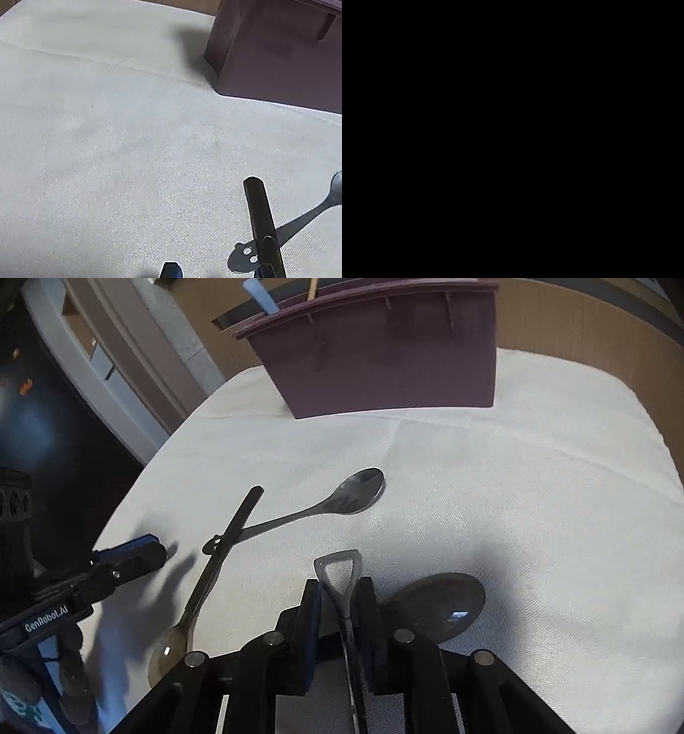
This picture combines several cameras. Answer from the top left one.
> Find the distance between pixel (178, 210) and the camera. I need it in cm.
16.7 cm.
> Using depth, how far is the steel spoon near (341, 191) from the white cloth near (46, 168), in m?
0.192 m.
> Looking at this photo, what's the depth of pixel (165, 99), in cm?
23.1 cm.
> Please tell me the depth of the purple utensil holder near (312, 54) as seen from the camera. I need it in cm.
22.5 cm.
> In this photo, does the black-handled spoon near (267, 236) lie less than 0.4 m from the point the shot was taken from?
Yes.
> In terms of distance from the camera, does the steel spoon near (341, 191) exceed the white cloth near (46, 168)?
Yes.
